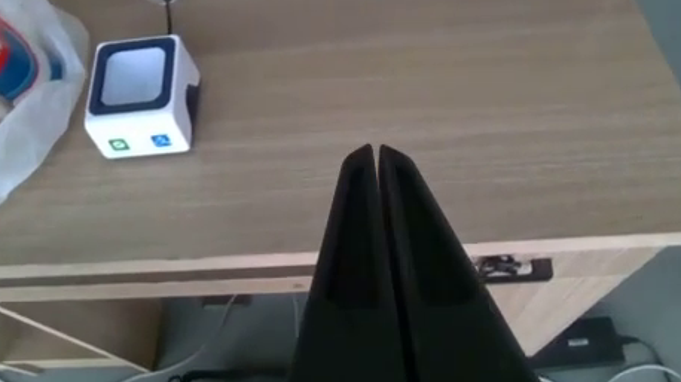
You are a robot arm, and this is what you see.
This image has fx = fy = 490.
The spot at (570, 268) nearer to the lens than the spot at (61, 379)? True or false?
true
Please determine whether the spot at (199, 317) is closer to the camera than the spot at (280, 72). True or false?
false
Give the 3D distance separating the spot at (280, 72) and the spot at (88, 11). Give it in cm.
roughly 29.2 cm
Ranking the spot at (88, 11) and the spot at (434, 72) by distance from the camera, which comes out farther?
the spot at (88, 11)
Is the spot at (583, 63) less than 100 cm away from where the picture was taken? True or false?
true
